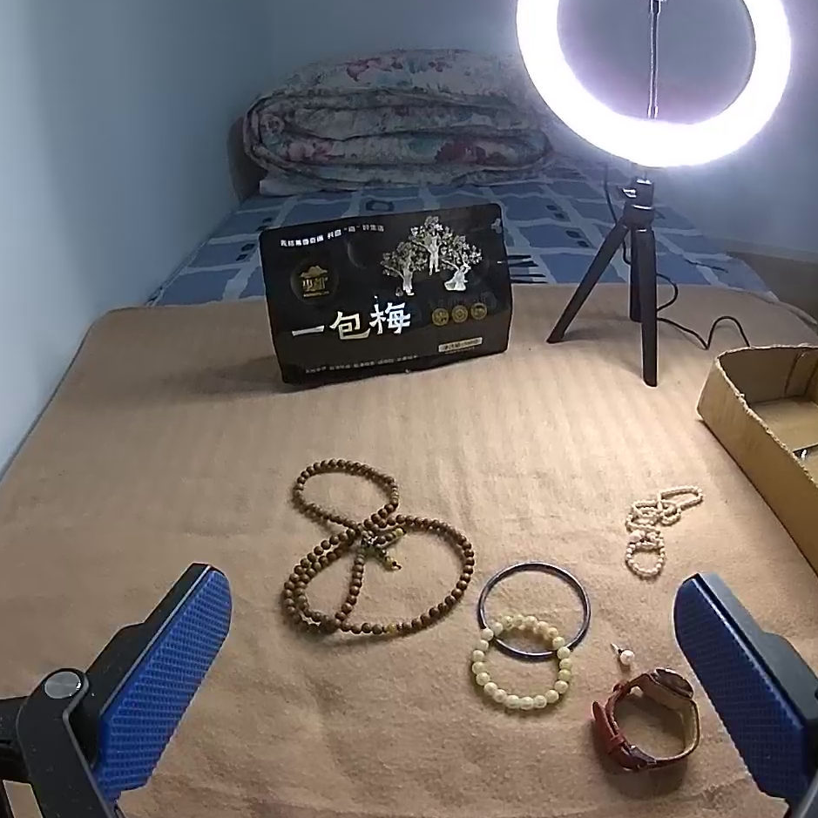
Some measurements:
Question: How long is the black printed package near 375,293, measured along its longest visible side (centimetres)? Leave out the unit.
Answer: 23.4

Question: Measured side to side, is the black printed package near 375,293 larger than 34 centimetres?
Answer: no

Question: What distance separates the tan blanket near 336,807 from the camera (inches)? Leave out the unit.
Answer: 8.8

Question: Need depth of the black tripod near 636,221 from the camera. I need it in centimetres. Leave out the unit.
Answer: 48.6

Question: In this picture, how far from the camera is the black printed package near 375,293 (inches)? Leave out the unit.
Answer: 19.4

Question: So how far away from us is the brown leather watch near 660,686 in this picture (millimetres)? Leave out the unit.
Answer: 259

